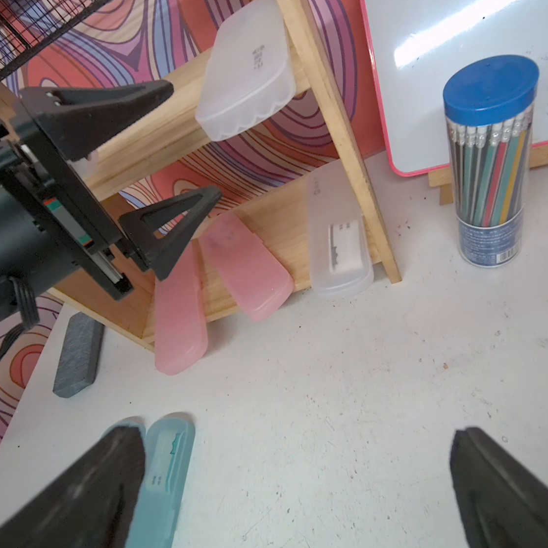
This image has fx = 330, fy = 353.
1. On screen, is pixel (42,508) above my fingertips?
No.
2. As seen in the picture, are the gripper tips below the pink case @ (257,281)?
Yes.
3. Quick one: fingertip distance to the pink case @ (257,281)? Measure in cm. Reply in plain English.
I'd put it at 35.1 centimeters.
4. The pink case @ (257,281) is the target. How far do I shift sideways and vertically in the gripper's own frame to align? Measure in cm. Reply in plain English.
Move 6.3 centimeters left and 13.3 centimeters down.
